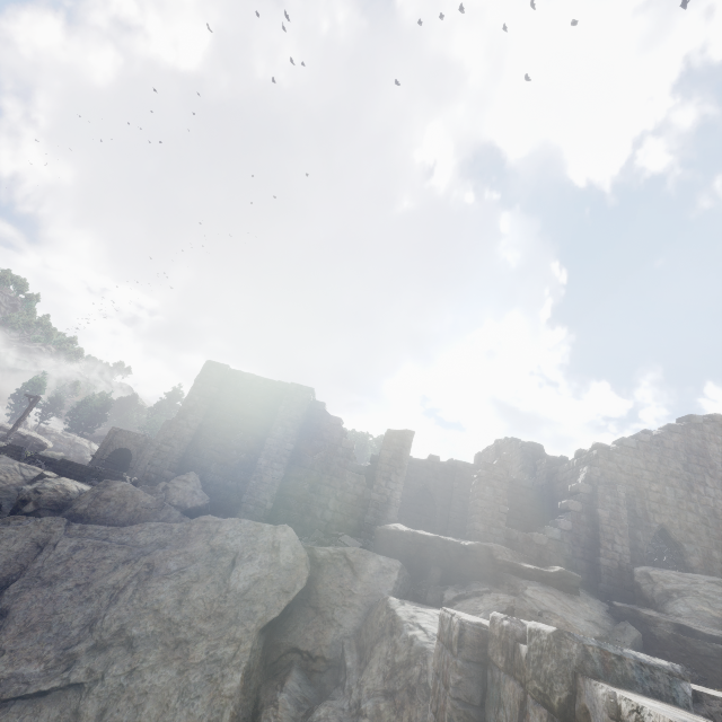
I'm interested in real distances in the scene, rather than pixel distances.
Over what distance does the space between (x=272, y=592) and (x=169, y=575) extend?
3057mm

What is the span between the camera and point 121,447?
112ft

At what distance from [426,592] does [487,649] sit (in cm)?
894

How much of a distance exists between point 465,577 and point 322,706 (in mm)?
6671

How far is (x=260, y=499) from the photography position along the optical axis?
1576cm

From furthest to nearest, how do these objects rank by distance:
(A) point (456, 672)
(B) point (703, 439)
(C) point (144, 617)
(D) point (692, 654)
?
(B) point (703, 439) > (D) point (692, 654) > (C) point (144, 617) > (A) point (456, 672)

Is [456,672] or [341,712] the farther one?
[341,712]

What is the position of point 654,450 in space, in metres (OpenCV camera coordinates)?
(14.60, 4.46, 17.94)

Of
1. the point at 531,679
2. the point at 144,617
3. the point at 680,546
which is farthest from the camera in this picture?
the point at 680,546

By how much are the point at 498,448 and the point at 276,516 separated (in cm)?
2264

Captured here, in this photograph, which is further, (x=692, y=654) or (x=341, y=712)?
(x=692, y=654)

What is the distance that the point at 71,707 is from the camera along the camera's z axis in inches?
311

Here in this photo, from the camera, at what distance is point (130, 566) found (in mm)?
10578

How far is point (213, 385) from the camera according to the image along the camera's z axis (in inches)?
721

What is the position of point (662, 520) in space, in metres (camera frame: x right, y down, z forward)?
(13.74, 7.27, 16.44)

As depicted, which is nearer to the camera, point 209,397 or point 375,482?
point 375,482

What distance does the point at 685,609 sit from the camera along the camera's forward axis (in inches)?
472

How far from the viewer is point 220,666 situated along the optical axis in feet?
27.3

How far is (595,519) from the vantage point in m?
16.2

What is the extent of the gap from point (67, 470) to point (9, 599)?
11.1 metres

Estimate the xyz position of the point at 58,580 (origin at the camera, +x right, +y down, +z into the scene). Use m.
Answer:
(-8.71, 6.31, 10.38)

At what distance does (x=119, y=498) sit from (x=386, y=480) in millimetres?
10665

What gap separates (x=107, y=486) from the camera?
1427 centimetres
